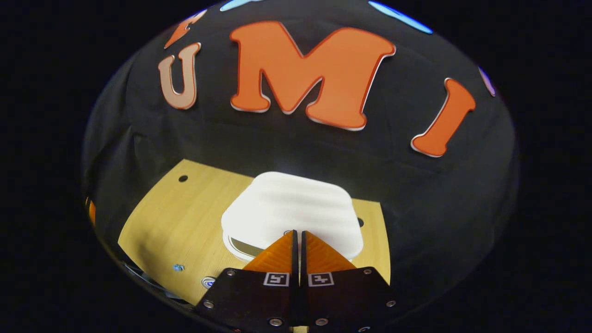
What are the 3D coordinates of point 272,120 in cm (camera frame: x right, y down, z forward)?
(-6.5, -15.1, 37.1)

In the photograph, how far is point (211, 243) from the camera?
0.373 metres

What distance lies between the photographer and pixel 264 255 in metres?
0.096

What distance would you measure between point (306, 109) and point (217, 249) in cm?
53.6

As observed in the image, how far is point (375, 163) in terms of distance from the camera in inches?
16.03

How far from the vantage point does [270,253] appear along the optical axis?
0.100m

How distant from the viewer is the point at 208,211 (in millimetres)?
477

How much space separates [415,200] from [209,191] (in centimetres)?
88.9

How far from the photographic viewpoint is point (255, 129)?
406 mm

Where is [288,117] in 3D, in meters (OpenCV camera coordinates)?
(-0.022, -0.152, 0.353)

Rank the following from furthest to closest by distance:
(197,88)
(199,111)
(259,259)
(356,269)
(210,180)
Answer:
(210,180) > (199,111) > (197,88) > (259,259) > (356,269)

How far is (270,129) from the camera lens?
0.396 m

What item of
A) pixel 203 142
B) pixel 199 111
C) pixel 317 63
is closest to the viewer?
pixel 317 63

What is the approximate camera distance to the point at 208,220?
44.6 cm

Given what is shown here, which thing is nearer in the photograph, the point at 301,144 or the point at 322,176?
the point at 301,144

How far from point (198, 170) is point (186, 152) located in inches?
4.98

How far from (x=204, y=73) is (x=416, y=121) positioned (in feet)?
1.945

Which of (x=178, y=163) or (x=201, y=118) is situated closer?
(x=201, y=118)

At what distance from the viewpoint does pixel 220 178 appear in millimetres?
626

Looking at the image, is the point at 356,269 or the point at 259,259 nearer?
the point at 356,269

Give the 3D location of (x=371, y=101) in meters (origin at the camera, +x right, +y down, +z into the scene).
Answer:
(0.166, -0.177, 0.268)

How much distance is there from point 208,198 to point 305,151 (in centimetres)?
44.3

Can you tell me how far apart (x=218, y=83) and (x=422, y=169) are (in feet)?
2.278
